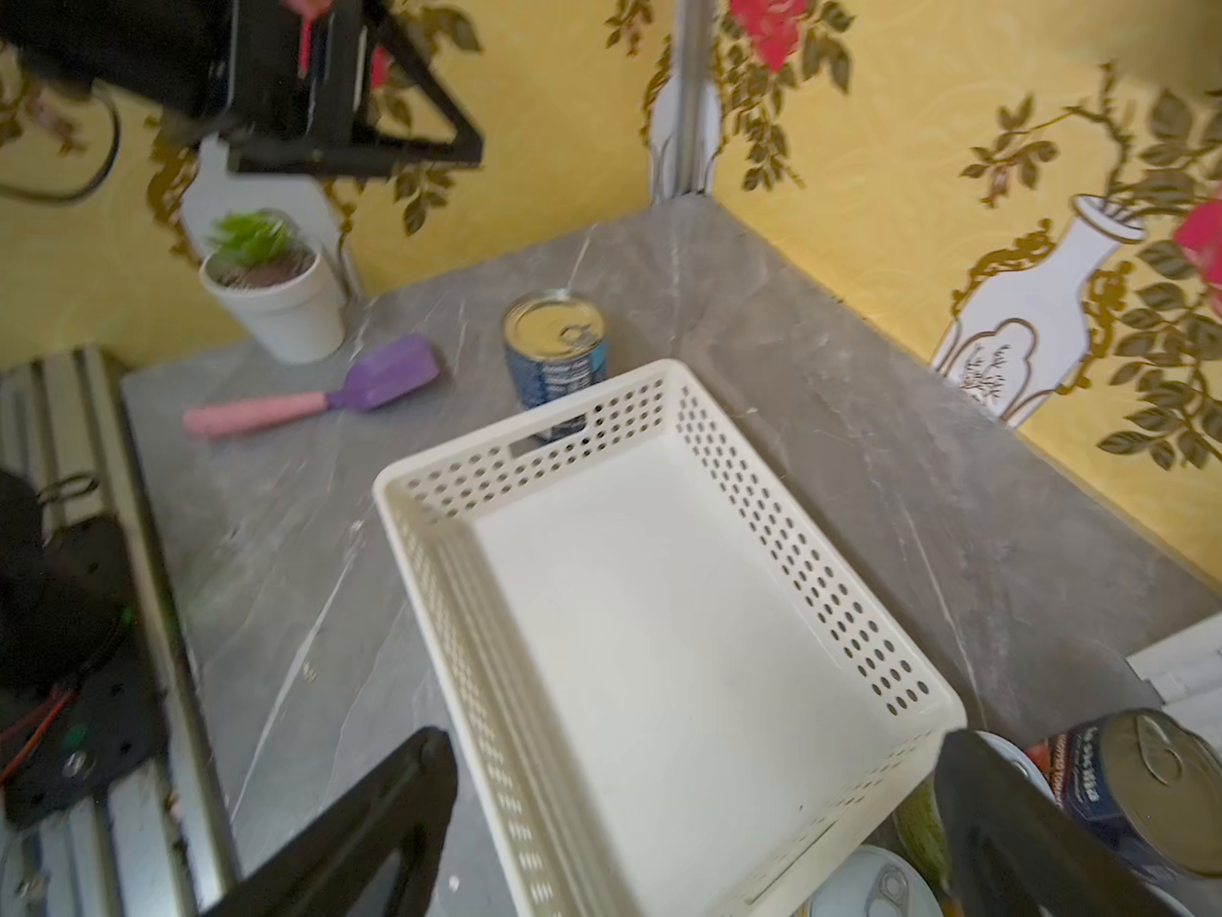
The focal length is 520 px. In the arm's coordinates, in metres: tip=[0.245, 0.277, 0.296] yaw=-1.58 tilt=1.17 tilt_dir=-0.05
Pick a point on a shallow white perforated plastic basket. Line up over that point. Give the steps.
Shallow white perforated plastic basket: at (703, 711)
Going straight down, the gripper lands at: (642, 879)
Offset right in the picture ≈ 0.038 m
Offset up in the picture ≈ 0.090 m
Picture right, in the arm's axes = (cos(yaw), sin(yaw)) = (cos(-1.58), sin(-1.58)) = (-0.009, -1.000)
Picture up, in the arm's axes = (-sin(yaw), cos(yaw)) = (1.000, -0.009)
Move = offset right * picture right + offset up * picture up = 0.038 * (-0.009, -1.000) + 0.090 * (1.000, -0.009) = (0.090, -0.039) m
Goal = tip + move = (0.245, 0.277) + (0.090, -0.039) = (0.335, 0.238) m
Distance to move = sqrt(0.090^2 + (-0.039)^2) = 0.098 m
Lined up before moving (within 0.02 m)? 0.098 >= 0.02, so no
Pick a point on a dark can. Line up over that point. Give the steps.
Dark can: at (1140, 781)
Going straight down, the gripper lands at: (642, 879)
Offset right in the picture ≈ 0.263 m
Offset up in the picture ≈ 0.038 m
Picture right, in the arm's axes = (cos(yaw), sin(yaw)) = (cos(-1.58), sin(-1.58)) = (-0.009, -1.000)
Picture up, in the arm's axes = (-sin(yaw), cos(yaw)) = (1.000, -0.009)
Move = offset right * picture right + offset up * picture up = 0.263 * (-0.009, -1.000) + 0.038 * (1.000, -0.009) = (0.036, -0.263) m
Goal = tip + move = (0.245, 0.277) + (0.036, -0.263) = (0.281, 0.014) m
Distance to move = sqrt(0.036^2 + (-0.263)^2) = 0.265 m
Lined up before moving (within 0.02 m)? 0.265 >= 0.02, so no
